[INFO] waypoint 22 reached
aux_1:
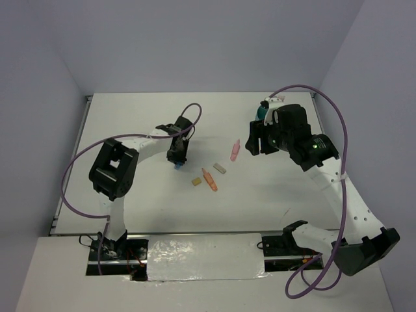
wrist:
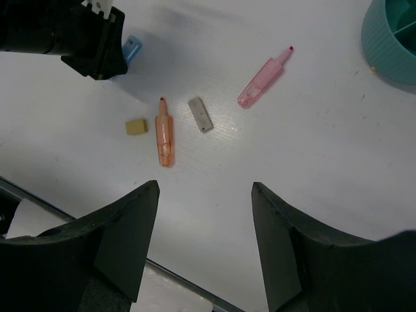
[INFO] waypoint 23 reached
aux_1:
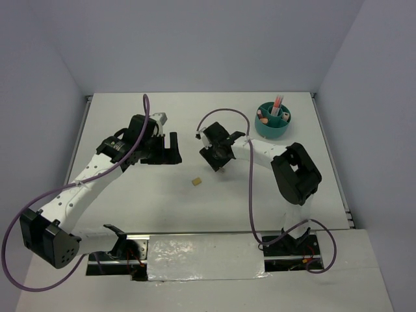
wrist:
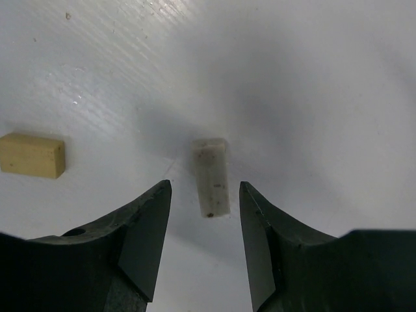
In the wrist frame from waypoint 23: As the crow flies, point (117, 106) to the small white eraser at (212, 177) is 7 centimetres.
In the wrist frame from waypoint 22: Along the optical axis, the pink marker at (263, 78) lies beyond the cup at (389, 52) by 8 centimetres.
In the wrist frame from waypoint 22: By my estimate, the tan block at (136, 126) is 42 centimetres from the camera.
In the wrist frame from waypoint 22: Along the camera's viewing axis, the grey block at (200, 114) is 40 centimetres out.
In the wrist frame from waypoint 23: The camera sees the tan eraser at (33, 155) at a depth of 15 centimetres.
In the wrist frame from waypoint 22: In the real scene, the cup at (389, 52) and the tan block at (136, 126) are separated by 37 centimetres, point to point.
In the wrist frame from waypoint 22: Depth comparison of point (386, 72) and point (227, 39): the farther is point (227, 39).
